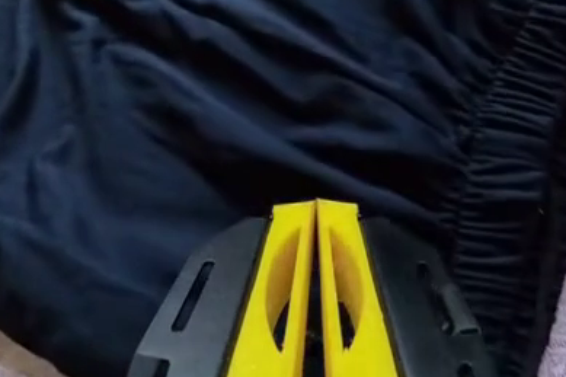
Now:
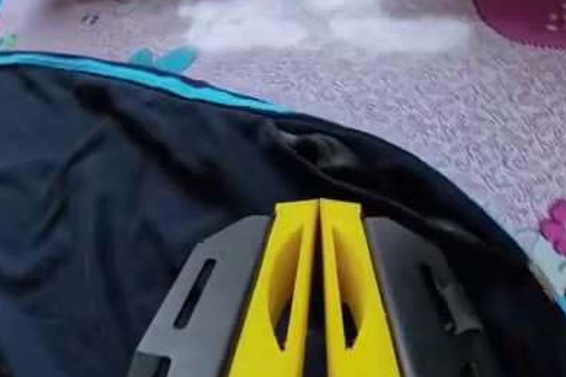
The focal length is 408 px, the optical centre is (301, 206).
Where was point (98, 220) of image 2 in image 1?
out of view
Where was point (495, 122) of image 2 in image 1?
out of view
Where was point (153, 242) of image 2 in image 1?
out of view
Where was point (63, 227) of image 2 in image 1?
out of view
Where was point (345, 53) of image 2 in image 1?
out of view
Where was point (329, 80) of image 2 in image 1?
out of view
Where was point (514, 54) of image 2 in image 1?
out of view
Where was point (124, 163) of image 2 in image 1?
out of view
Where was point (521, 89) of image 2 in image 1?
out of view
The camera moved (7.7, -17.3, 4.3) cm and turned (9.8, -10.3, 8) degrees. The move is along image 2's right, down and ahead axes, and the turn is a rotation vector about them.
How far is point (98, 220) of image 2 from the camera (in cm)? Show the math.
Same point in image 1: out of view, so can't triangulate
Depth by eye ~ 28.2 cm
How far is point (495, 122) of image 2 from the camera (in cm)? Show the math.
Same point in image 1: out of view, so can't triangulate
Depth by eye ~ 20.4 cm
